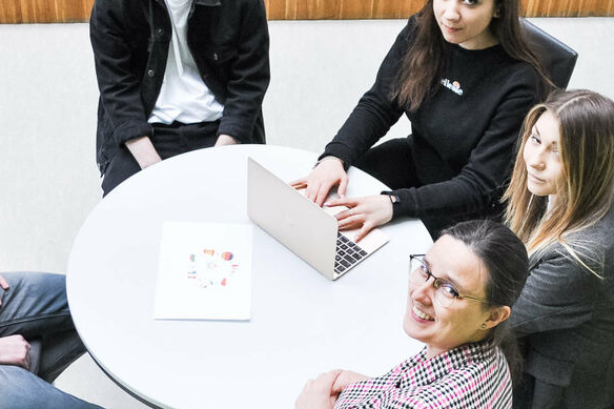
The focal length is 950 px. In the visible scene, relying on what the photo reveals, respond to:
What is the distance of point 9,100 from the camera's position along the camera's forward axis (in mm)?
3671

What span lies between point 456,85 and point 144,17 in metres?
0.90

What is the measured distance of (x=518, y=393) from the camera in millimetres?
2105

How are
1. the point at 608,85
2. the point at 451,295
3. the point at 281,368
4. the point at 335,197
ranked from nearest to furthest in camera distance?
the point at 451,295, the point at 281,368, the point at 335,197, the point at 608,85

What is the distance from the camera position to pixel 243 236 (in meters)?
2.29

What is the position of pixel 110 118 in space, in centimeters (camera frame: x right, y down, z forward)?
(-58, -25, 279)

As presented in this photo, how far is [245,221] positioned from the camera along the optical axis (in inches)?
92.0

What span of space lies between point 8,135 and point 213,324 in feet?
5.93

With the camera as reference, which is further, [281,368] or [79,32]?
[79,32]

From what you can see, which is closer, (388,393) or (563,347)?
(388,393)

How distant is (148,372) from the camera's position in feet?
6.37

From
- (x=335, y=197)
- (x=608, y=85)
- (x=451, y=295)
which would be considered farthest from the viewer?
(x=608, y=85)

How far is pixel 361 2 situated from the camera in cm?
416

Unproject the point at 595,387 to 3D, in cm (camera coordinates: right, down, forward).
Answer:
(61, 39, 206)

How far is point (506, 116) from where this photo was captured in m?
2.51

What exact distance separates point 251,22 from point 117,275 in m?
0.96

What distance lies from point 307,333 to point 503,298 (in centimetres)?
58

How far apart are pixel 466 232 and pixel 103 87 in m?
1.52

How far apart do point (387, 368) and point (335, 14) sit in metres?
2.47

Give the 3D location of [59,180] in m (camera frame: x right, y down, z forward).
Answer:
(-0.89, -0.09, 3.37)

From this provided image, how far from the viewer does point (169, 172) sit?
249 cm

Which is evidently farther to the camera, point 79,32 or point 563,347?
point 79,32

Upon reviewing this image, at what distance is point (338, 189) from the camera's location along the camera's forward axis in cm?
249
